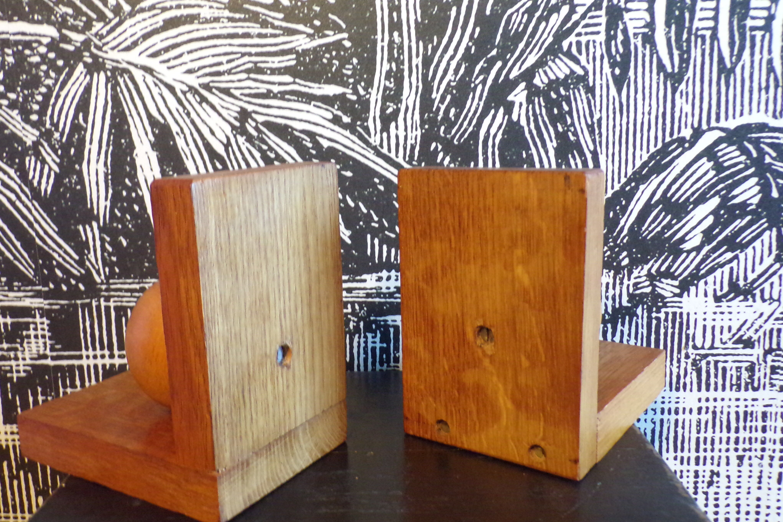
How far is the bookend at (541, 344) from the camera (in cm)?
39.2
